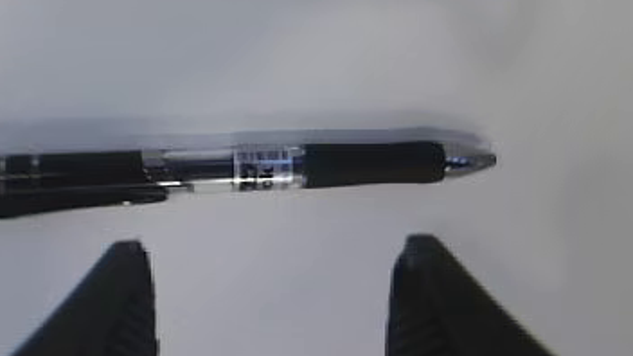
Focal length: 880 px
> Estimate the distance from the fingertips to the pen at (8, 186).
Estimated at 0.113 m.
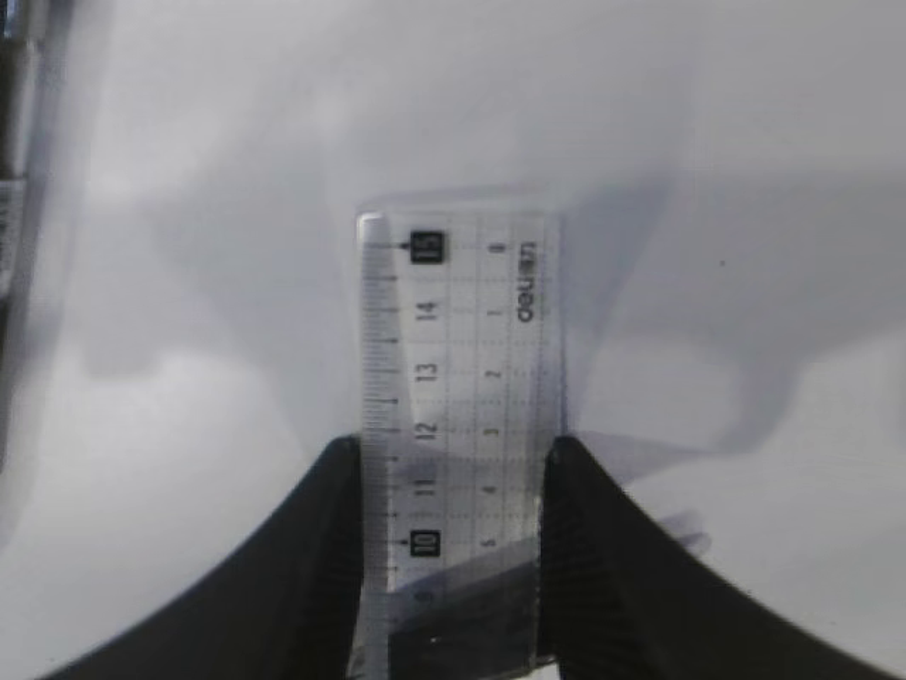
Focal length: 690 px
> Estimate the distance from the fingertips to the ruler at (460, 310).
Estimated at 0.028 m.
